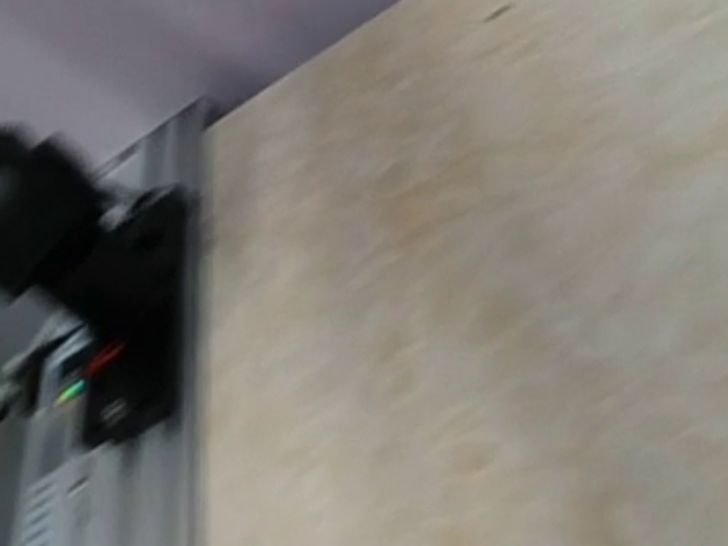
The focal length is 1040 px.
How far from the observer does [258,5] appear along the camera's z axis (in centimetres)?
74.7

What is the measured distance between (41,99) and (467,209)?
16.10 inches

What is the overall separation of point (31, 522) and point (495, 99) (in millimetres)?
348

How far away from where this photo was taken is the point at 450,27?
64.0 centimetres

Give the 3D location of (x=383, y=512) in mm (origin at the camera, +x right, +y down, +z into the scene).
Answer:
(9, 98, 422)

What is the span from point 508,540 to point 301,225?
0.264 meters

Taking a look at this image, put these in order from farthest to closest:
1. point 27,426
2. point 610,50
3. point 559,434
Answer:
point 27,426 → point 610,50 → point 559,434

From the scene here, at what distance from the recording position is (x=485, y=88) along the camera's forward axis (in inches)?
22.68

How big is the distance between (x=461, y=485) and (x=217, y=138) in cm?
39.5

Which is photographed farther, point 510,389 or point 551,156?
point 551,156

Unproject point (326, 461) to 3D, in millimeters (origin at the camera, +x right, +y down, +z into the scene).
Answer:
(-16, 84, 460)

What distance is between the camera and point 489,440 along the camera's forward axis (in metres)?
0.416

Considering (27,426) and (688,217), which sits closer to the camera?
(688,217)

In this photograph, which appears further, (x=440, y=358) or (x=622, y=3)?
(x=622, y=3)

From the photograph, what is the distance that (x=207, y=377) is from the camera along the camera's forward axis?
0.553 metres

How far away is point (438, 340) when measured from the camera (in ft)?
1.538

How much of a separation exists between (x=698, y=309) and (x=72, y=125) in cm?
55.2

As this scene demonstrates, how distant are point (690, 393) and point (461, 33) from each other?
1.050 feet

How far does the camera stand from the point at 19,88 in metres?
0.769

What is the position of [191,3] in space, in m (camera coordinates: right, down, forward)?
(-0.124, -0.197, 0.740)

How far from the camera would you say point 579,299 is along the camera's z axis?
436 mm

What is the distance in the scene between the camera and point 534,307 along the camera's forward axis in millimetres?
448

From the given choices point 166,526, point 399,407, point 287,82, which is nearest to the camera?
point 399,407
